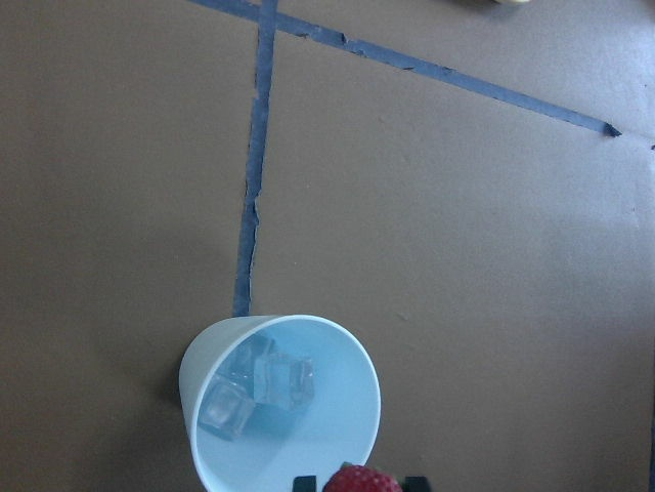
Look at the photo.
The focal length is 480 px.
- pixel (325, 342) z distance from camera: 21.5 cm.
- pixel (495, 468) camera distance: 33.9 cm.
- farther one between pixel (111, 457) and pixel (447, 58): Pixel (447, 58).
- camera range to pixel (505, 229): 34.6 cm.
